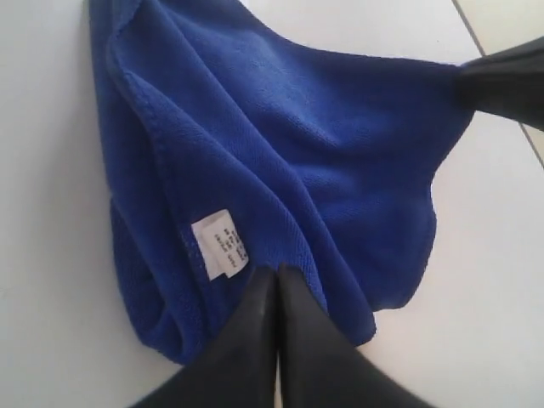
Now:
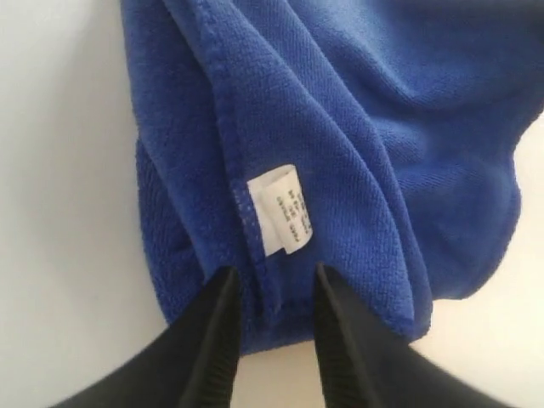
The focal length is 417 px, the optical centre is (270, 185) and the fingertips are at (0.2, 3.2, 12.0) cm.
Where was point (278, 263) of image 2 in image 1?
[221, 285]
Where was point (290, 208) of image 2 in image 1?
[226, 242]
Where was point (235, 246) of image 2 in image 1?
[183, 274]
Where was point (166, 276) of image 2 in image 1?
[135, 302]
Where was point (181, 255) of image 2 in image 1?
[145, 285]
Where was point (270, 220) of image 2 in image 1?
[211, 252]
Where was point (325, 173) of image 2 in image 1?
[254, 214]
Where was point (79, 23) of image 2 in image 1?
[69, 107]
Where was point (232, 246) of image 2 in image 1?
[181, 274]
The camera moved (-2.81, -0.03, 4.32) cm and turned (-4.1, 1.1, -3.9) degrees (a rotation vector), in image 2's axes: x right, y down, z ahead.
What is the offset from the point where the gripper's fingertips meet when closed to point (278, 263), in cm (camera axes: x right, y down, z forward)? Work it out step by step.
In image 1: (221, 285)
Lens distortion: small
Without the rotation = (221, 285) rotated by (4.1, -1.1, 3.9) degrees = (208, 250)
Disparity in x = 208 - 278 = -70 px
Pixels from centre = 208 - 270 = -62 px
Depth = (focal length * move right - pixels from centre * move ahead) / disparity = (417 * (-2.81) - (-62) * 4.32) / (-70) = (-1171.77 - (-267.84)) / (-70) = -903.93 / (-70) = 12.9 cm
Right of the camera = (x - centre x) * depth / focal length = (278 - 270) * 12.9 / 417 = 0.2 cm
Down from the camera = (y - centre y) * depth / focal length = (263 - 185) * 12.9 / 417 = 2.4 cm
Offset = (right, down, depth) - fingertips = (0.2, 2.4, 12.9) - (0.2, 3.2, 12.0) = (0.0, -0.8, 0.9) cm
If I closed now, would that point be between the fingertips? maybe
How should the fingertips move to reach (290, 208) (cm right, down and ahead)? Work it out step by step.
In image 1: (226, 242)
Lens distortion: small
Without the rotation = (226, 242) rotated by (4.1, -1.1, 3.9) degrees = (215, 209)
Disparity in x = 215 - 290 = -75 px
Pixels from centre = 215 - 270 = -55 px
Depth = (focal length * move right - pixels from centre * move ahead) / disparity = (417 * (-2.81) - (-55) * 4.32) / (-75) = (-1171.77 - (-237.6)) / (-75) = -934.17 / (-75) = 12.5 cm
Right of the camera = (x - centre x) * depth / focal length = (290 - 270) * 12.5 / 417 = 0.6 cm
Down from the camera = (y - centre y) * depth / focal length = (208 - 185) * 12.5 / 417 = 0.7 cm
Offset = (right, down, depth) - fingertips = (0.6, 0.7, 12.5) - (0.2, 3.2, 12.0) = (0.4, -2.5, 0.5) cm
If I closed now, would that point be between the fingertips? no
